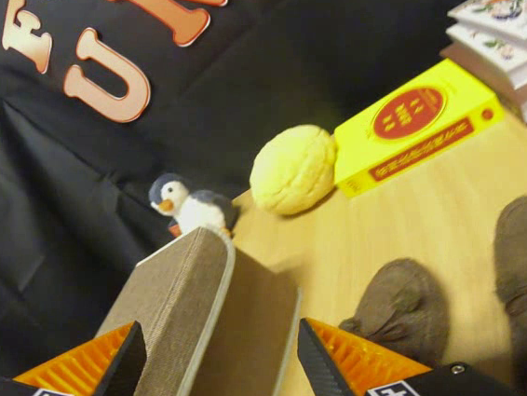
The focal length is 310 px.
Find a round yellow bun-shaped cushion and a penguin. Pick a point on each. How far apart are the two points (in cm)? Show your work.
Round yellow bun-shaped cushion: pixel (291, 178), depth ≈ 47.0 cm
Penguin: pixel (200, 209), depth ≈ 67.9 cm
Offset in the image plane ≈ 16.8 cm
Depth offset = 67.9 - 47.0 = 20.9 cm
Total distance = √(offset in the image plane² + depth offset²) = √(16.8² + 20.9²) = 26.8 cm
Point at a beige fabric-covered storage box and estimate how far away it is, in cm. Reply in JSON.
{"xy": [213, 304], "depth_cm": 27.0}
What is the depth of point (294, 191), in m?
0.48
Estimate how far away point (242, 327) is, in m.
0.28
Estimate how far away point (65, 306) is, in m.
0.83
